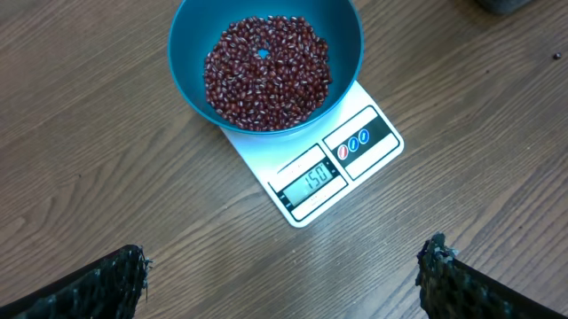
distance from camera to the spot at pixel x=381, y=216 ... 0.312 m
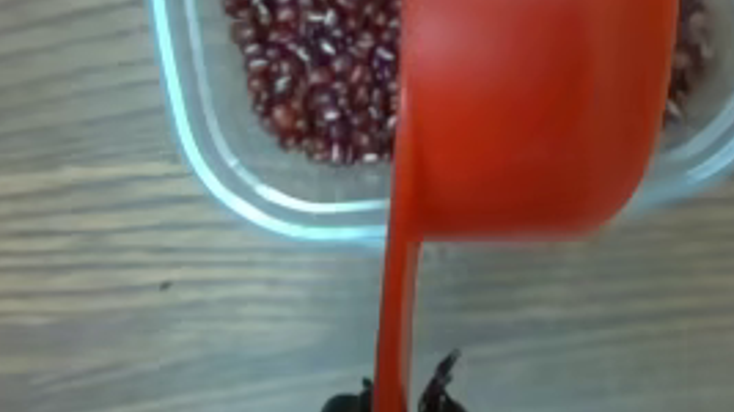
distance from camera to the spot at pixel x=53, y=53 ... 0.306 m
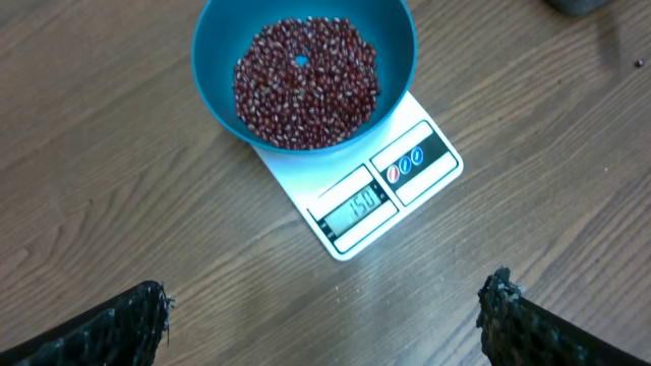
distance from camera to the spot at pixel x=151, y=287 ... 0.089 m
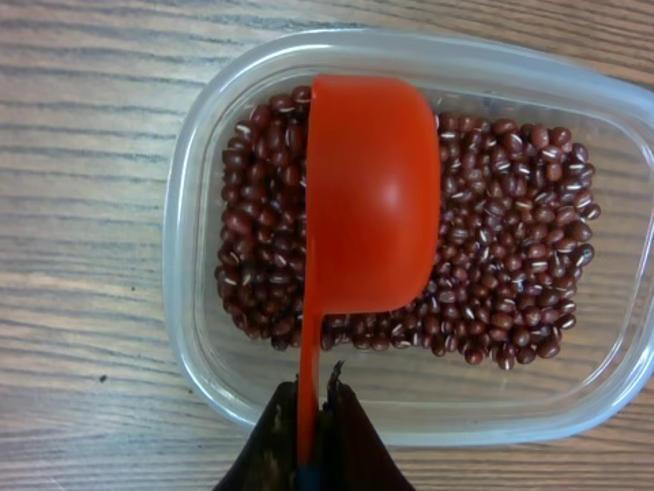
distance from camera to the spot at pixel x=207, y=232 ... 0.185 m
